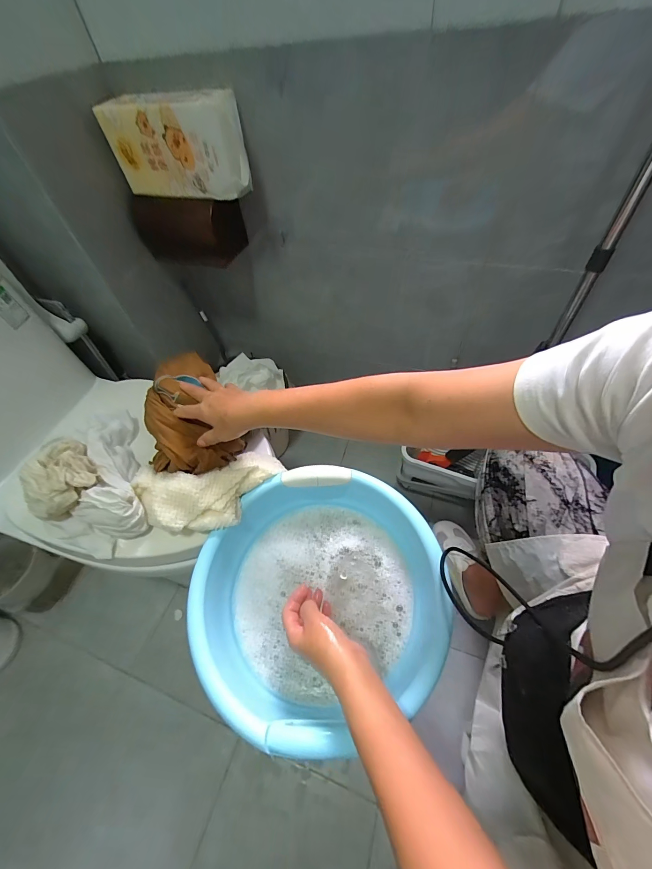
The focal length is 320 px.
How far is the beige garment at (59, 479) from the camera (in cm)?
49.6
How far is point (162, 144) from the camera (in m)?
0.560
